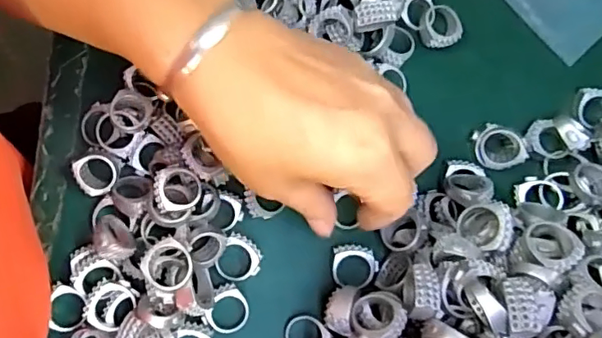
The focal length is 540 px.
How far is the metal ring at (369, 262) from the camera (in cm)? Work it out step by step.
Edges: (331, 266), (378, 266)
Real span ≈ 2.5 cm
Span in pixels = 378 - 331 = 47 px
Distance from the camera = focal length × real span / span in pixels = 540 × 2.5 / 47 = 28.7 cm
